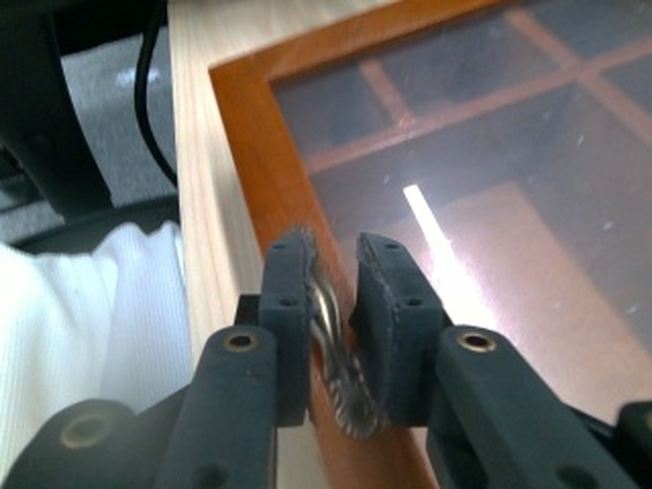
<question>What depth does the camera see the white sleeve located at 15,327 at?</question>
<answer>232 millimeters</answer>
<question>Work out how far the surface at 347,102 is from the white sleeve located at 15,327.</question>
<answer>214 millimeters</answer>
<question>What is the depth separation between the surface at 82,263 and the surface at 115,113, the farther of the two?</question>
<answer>1142 millimeters</answer>
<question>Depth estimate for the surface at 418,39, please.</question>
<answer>208 millimeters</answer>
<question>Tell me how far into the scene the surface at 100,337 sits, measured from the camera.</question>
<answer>256 millimeters</answer>
